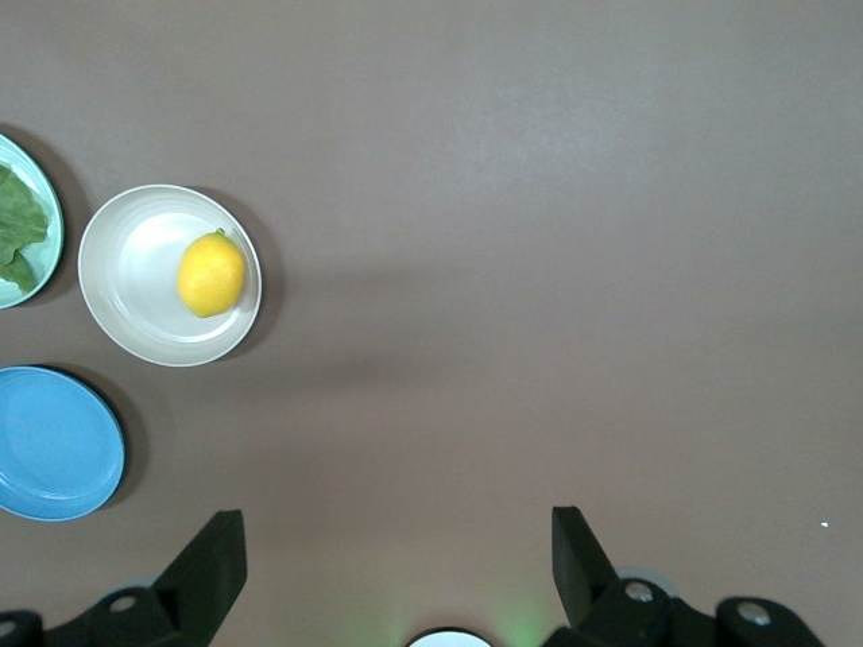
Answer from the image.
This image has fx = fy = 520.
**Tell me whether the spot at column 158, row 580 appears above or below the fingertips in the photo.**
The spot at column 158, row 580 appears below the fingertips in the photo.

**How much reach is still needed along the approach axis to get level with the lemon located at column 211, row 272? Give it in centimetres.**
About 36.7 centimetres.

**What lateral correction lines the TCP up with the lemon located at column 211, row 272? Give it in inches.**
Something like 8.2 inches to the left.

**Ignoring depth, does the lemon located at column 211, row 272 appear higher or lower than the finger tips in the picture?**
In the picture, the lemon located at column 211, row 272 appears higher than the finger tips.

